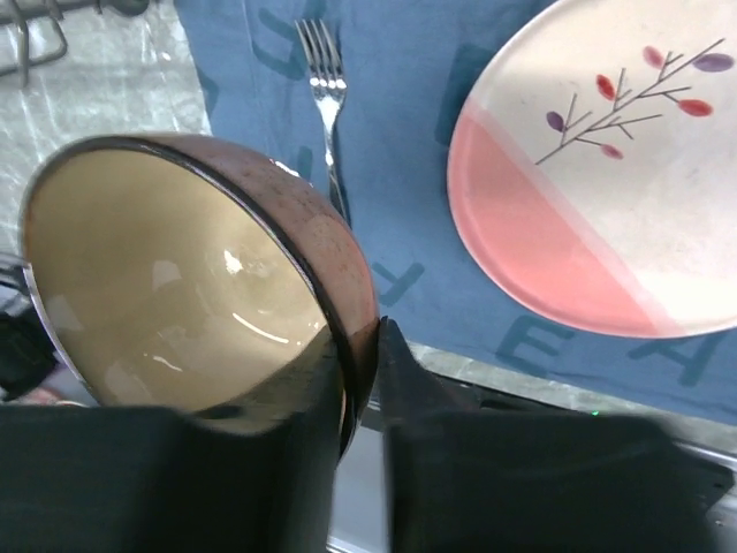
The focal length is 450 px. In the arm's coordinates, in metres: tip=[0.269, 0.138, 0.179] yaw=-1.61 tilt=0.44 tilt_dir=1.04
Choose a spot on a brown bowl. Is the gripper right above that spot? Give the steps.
Brown bowl: pixel (182, 258)
Where the gripper would land: (473, 150)
Offset right in the picture ≈ -0.078 m
Offset up in the picture ≈ 0.003 m
Picture right, in the arm's axes = (cos(yaw), sin(yaw)) = (cos(-1.61), sin(-1.61)) = (-0.039, -0.999)
Picture up, in the arm's axes = (-sin(yaw), cos(yaw)) = (0.999, -0.039)
Move = offset right × picture right + offset up × picture up = -0.078 × (-0.039, -0.999) + 0.003 × (0.999, -0.039) = (0.006, 0.078) m
Target = tip + move = (0.269, 0.138) + (0.006, 0.078) = (0.275, 0.216) m
Distance to move = √(0.006² + 0.078²) = 0.078 m
Lined up (within 0.02 m)? 0.078 ≥ 0.02, so no
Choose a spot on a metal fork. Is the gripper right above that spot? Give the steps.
Metal fork: pixel (328, 85)
Where the gripper would land: (473, 150)
Offset right in the picture ≈ -0.093 m
Offset up in the picture ≈ 0.025 m
Picture right, in the arm's axes = (cos(yaw), sin(yaw)) = (cos(-1.61), sin(-1.61)) = (-0.039, -0.999)
Picture up, in the arm's axes = (-sin(yaw), cos(yaw)) = (0.999, -0.039)
Move = offset right × picture right + offset up × picture up = -0.093 × (-0.039, -0.999) + 0.025 × (0.999, -0.039) = (0.029, 0.092) m
Target = tip + move = (0.269, 0.138) + (0.029, 0.092) = (0.298, 0.230) m
Distance to move = √(0.029² + 0.092²) = 0.096 m
Lined up (within 0.02 m)? 0.096 ≥ 0.02, so no
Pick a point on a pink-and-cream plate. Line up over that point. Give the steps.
Pink-and-cream plate: pixel (592, 167)
Where the gripper would land: (473, 150)
Offset right in the picture ≈ 0.065 m
Offset up in the picture ≈ 0.000 m
Picture right, in the arm's axes = (cos(yaw), sin(yaw)) = (cos(-1.61), sin(-1.61)) = (-0.039, -0.999)
Picture up, in the arm's axes = (-sin(yaw), cos(yaw)) = (0.999, -0.039)
Move = offset right × picture right + offset up × picture up = 0.065 × (-0.039, -0.999) + 0.000 × (0.999, -0.039) = (-0.003, -0.065) m
Target = tip + move = (0.269, 0.138) + (-0.003, -0.065) = (0.266, 0.073) m
Distance to move = √((-0.003)² + (-0.065)²) = 0.065 m
Lined up to begin with (within 0.02 m)? 0.065 ≥ 0.02, so no
